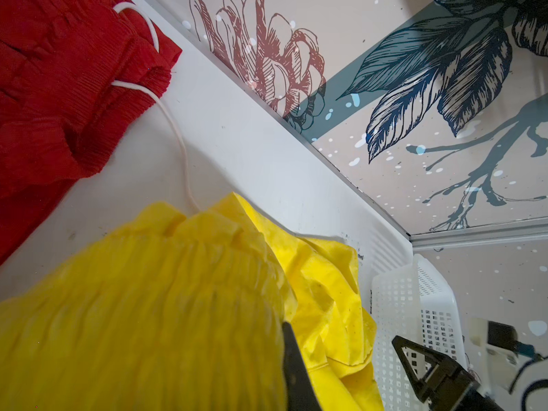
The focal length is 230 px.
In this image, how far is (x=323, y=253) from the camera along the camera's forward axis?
0.39 meters

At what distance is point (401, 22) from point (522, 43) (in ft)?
0.53

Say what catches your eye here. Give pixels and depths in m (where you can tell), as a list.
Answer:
- bunched yellow waistband (123, 320)
- red shorts (16, 107): 0.155 m

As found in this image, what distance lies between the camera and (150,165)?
9.52 inches

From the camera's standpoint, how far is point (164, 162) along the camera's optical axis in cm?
25.2

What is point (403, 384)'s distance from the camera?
37.8 centimetres

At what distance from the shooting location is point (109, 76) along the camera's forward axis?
197 millimetres

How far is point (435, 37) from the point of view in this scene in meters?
0.31

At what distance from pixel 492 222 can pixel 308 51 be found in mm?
699

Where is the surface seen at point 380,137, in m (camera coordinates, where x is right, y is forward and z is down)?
(0.218, 0.471, -0.131)

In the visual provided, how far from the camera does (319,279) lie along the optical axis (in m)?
0.33

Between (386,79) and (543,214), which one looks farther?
(543,214)

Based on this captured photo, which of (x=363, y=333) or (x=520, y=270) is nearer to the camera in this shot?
(x=363, y=333)

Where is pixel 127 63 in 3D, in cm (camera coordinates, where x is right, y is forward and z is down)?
(-13.8, 21.6, -12.6)

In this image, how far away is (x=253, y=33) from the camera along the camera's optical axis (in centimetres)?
33.5

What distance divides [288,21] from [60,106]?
0.949 feet

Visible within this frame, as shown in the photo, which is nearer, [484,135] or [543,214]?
[484,135]

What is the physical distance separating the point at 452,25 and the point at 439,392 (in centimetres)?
44.0
